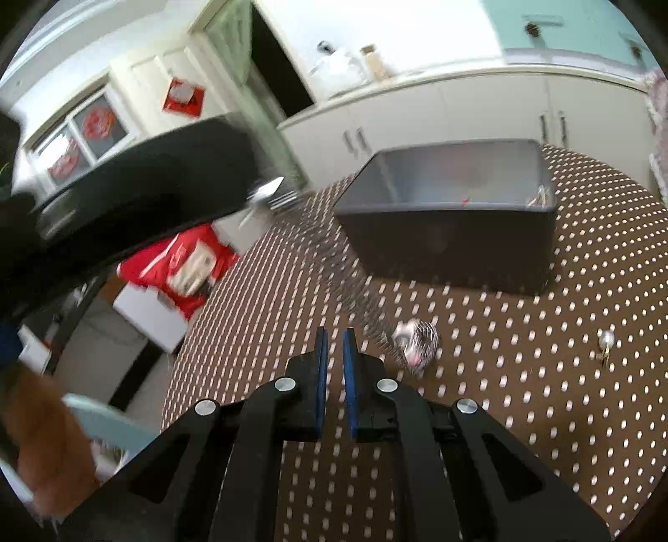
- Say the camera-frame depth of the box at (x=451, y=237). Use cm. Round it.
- I'd estimate 13 cm.
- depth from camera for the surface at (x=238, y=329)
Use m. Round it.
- It's 0.24 m away.
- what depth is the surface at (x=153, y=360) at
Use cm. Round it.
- I'd say 167 cm.
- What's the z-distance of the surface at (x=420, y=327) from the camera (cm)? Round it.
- Its depth is about 15 cm.
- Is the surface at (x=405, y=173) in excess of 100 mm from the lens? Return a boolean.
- true
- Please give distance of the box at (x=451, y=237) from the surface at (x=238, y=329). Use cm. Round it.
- Looks like 20 cm.
